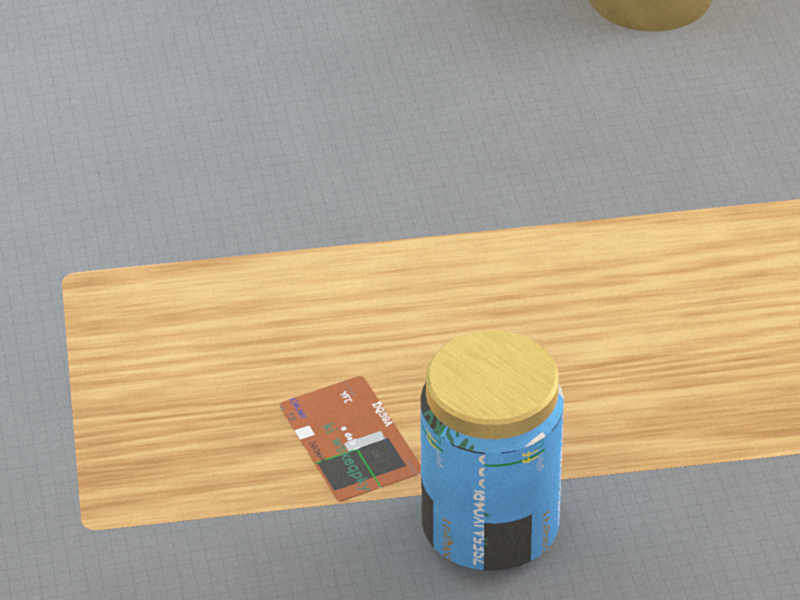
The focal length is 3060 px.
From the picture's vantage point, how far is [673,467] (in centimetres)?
173.7

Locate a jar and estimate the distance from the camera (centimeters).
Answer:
(491, 450), 161.0 centimeters

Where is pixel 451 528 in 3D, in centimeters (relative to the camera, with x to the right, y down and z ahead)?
(2.8, 12.4, 166.1)

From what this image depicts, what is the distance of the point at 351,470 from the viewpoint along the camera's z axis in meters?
1.74

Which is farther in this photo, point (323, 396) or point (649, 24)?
point (649, 24)

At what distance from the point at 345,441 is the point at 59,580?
0.19 metres

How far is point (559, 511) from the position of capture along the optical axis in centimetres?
168.9

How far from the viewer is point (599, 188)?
1910 millimetres

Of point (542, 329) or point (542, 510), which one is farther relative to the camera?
point (542, 329)

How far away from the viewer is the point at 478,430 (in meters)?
1.60

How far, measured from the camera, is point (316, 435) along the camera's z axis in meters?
1.76

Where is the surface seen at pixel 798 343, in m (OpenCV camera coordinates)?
(0.235, 0.026, 1.808)

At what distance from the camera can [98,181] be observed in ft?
6.30

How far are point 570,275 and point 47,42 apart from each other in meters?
0.41

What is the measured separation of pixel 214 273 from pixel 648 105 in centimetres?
31.3

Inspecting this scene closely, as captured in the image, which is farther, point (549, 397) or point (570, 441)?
point (570, 441)

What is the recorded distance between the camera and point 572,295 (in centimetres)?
184.0

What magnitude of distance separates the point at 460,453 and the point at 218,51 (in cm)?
49.0
